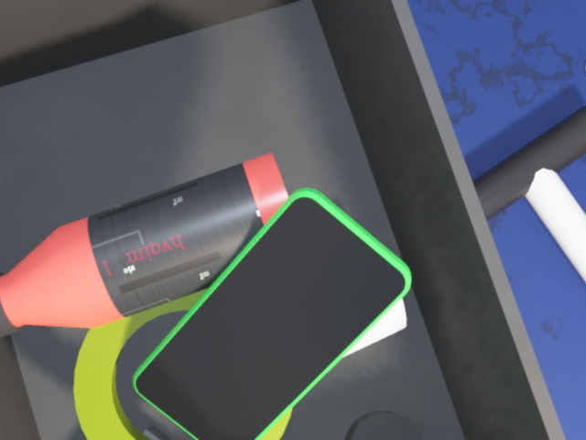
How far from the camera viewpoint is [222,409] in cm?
44.2

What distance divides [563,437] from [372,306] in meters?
0.102

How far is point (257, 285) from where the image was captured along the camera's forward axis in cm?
41.6

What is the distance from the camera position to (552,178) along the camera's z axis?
564mm

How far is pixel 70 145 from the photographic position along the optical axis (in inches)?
22.40

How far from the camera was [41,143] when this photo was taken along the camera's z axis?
0.568 metres

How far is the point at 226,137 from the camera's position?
1.891 ft

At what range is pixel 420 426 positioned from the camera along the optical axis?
557 mm

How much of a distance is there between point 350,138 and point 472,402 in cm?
18.5

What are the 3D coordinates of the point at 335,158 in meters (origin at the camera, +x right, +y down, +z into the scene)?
(0.028, -0.040, 0.579)

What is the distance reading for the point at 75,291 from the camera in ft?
1.351

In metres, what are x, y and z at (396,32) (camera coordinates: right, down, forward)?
(0.050, -0.090, 0.430)

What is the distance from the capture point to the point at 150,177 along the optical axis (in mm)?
569

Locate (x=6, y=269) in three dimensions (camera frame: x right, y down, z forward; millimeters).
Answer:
(-177, 31, 554)

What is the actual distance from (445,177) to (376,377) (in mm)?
181

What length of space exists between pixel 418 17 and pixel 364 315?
26.6cm

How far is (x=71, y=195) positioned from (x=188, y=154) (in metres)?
0.077
